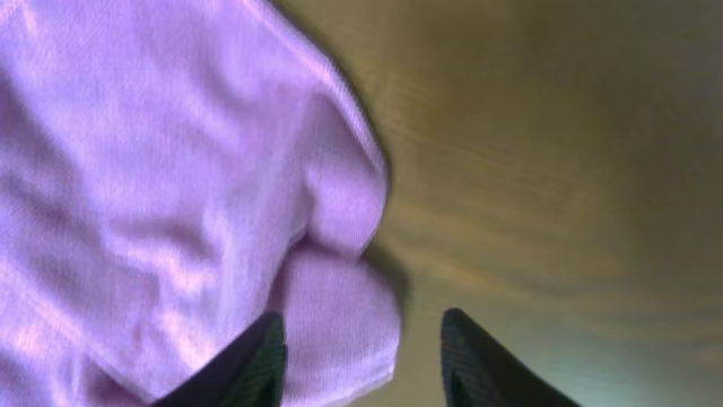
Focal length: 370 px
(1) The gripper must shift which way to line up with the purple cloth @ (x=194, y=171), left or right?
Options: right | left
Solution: left
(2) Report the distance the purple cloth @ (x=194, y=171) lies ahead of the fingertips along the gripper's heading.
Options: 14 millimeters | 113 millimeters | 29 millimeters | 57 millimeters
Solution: 113 millimeters
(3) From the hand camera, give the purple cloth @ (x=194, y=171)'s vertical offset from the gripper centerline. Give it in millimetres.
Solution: up 4 millimeters
